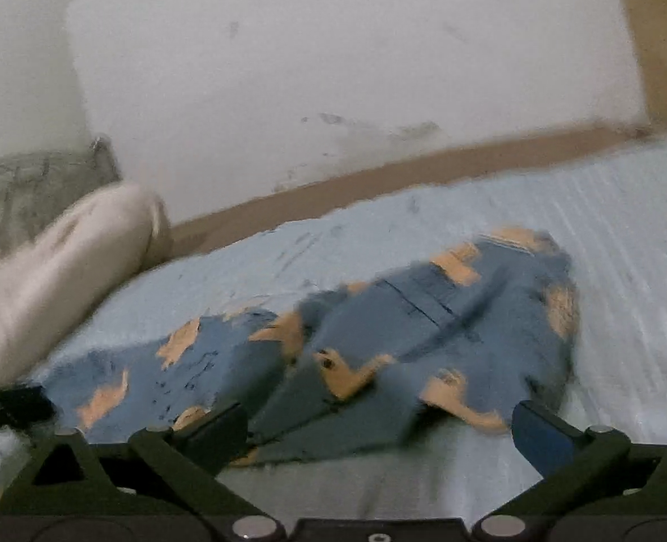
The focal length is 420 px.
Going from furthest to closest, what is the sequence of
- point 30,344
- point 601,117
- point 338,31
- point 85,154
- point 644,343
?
point 85,154 → point 338,31 → point 601,117 → point 30,344 → point 644,343

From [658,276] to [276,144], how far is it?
1498 millimetres

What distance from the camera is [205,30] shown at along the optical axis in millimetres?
1451

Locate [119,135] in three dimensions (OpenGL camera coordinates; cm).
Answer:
(-104.7, 66.4, -180.0)

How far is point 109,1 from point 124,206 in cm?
133.1

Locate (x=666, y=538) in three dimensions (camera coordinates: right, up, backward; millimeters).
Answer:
(46, -37, -36)

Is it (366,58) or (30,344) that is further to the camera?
(366,58)

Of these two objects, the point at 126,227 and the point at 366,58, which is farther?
the point at 366,58

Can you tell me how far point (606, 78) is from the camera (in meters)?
1.069

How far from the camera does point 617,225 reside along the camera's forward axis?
12.66 inches

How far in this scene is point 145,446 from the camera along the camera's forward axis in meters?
0.081

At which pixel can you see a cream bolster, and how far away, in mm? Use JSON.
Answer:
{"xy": [35, 281], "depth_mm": 679}

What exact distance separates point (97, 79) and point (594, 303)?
7.324 ft

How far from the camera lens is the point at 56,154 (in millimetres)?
1616

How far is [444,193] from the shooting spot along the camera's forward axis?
56.1 centimetres

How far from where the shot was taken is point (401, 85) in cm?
133.4

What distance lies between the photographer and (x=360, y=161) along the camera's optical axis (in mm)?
1498

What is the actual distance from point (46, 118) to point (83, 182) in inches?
15.33
